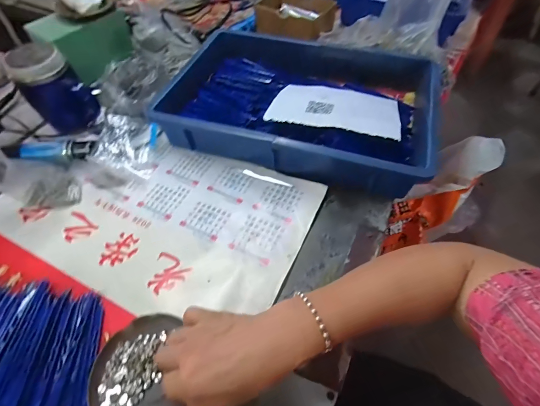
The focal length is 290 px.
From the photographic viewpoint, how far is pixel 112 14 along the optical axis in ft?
1.955

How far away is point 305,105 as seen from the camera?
1.617ft

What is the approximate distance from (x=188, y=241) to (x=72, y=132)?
34.1 cm

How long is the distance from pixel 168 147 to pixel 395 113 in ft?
1.292

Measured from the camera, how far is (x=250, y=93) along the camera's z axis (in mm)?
541

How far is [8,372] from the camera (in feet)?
0.969

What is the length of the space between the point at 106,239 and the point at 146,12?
509 mm

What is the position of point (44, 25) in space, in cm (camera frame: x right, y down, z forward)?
(-43.3, -34.0, 55.2)

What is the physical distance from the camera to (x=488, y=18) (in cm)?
153.2

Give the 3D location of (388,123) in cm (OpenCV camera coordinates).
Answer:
(18.3, -12.2, 44.2)

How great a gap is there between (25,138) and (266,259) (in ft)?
1.635

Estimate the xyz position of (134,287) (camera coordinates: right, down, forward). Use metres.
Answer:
(-0.172, 0.107, 0.365)

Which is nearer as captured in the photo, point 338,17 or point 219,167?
point 219,167

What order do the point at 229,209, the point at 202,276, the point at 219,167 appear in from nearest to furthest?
the point at 202,276
the point at 229,209
the point at 219,167

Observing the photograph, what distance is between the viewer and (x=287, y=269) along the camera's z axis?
1.219 ft

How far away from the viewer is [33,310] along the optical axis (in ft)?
1.100

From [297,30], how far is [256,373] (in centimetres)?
66.9

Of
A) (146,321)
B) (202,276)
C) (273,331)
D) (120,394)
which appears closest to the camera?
(273,331)

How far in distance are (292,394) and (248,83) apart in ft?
1.660

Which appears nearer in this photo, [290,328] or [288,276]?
[290,328]

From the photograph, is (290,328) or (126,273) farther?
(126,273)

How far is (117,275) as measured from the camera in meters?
0.376

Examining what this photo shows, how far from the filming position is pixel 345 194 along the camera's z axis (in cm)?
43.8
